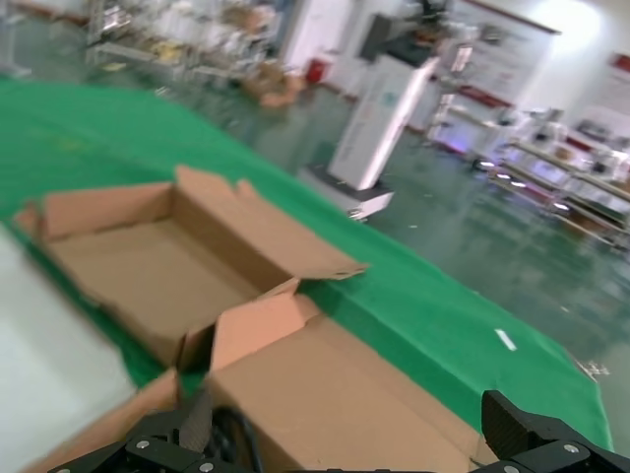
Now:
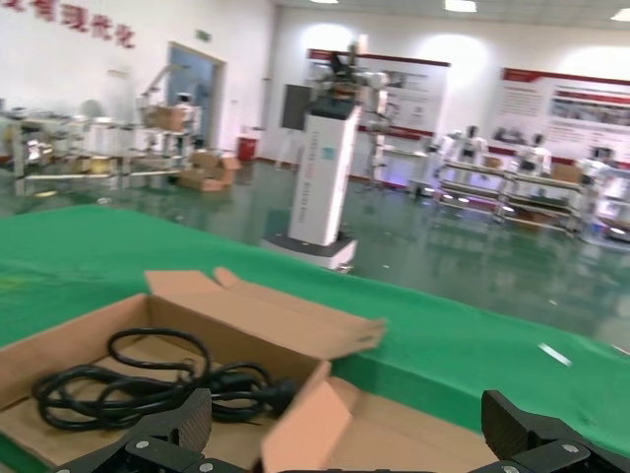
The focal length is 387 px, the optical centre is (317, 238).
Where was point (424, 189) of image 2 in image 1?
[480, 163]
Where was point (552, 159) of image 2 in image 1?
[628, 168]
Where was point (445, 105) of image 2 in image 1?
[535, 79]
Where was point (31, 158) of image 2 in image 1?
[105, 28]
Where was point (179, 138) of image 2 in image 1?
[252, 42]
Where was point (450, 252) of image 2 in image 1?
[483, 232]
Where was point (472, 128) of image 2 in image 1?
[556, 111]
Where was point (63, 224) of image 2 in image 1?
[121, 104]
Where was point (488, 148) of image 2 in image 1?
[566, 137]
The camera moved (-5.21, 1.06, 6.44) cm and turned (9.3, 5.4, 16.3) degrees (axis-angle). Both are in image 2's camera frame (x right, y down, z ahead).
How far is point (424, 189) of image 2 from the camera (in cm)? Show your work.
Same point in image 1: (480, 163)
Lens distortion: small
With the camera's turn undone = (480, 163) rotated by (-9.3, -5.4, -16.3) degrees = (418, 192)
Parallax in x = 418 - 424 = -6 px, too small to triangulate
Depth ≈ 603.3 cm
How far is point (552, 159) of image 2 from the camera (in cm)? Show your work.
Same point in image 1: (628, 168)
Lens distortion: small
With the camera's turn undone = (628, 168) rotated by (-9.3, -5.4, -16.3) degrees = (544, 162)
Parallax in x = 544 - 552 = -8 px, too small to triangulate
Depth ≈ 579.3 cm
